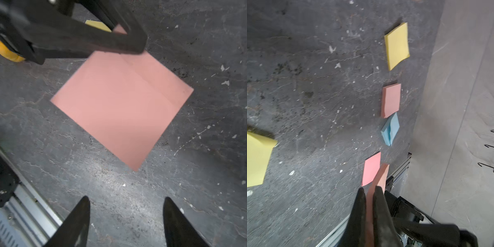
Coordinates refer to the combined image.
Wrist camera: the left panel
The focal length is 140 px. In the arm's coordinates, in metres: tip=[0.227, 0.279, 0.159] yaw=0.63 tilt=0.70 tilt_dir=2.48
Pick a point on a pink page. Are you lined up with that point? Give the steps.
Pink page: pixel (123, 107)
Where the gripper would land, going straight down: (148, 173)
Error right in the image ≈ -0.003 m
Error up in the image ≈ 0.063 m
Image right, in the arm's axes = (cos(yaw), sin(yaw)) = (cos(0.63), sin(0.63)) = (0.808, 0.589)
Image up, in the arm's axes = (-sin(yaw), cos(yaw)) = (-0.589, 0.808)
Move = error right × image right + error up × image up = -0.003 × (0.808, 0.589) + 0.063 × (-0.589, 0.808) = (-0.040, 0.049) m
New position = tip + move = (0.227, 0.279) + (-0.040, 0.049) = (0.187, 0.328) m
Length of the move = √((-0.040)² + 0.049²) = 0.063 m
Lined up (within 0.02 m)? 0.063 ≥ 0.02, so no
